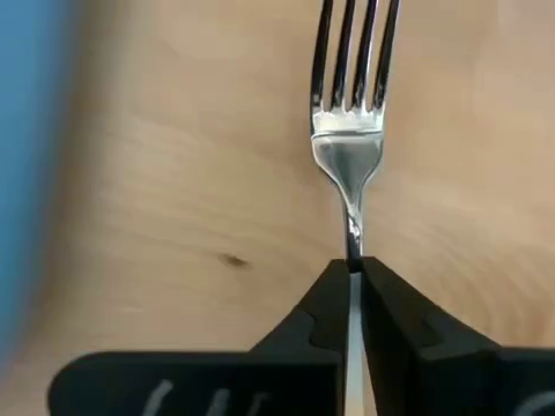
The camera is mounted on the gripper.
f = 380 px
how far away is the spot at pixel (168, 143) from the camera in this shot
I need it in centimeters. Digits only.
11.5
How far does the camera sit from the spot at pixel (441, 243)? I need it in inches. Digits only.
5.1
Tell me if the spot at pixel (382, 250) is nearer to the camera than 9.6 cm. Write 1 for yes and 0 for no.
0
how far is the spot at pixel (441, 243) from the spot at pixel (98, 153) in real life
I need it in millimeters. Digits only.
116
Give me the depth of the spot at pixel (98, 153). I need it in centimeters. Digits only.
11.3
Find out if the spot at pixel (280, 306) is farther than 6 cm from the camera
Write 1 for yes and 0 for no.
1
